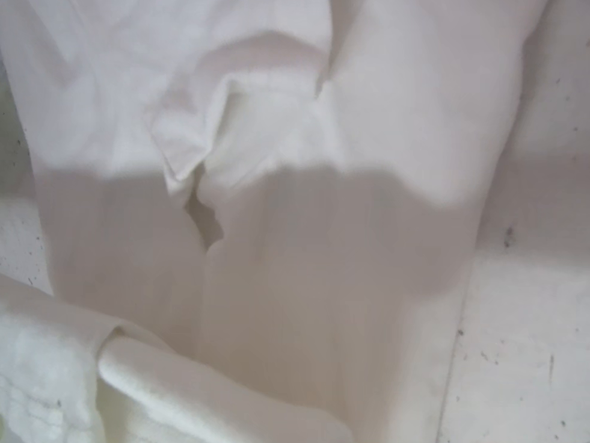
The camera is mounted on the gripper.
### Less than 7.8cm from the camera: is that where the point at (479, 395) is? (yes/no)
no

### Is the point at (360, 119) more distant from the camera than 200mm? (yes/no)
no

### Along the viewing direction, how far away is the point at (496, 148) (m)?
Roughly 0.121m.

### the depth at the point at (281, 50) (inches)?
Approximately 5.8in.

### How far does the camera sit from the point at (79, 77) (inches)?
About 8.5in from the camera.

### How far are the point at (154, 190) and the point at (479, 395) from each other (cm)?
My estimate is 16.2cm.

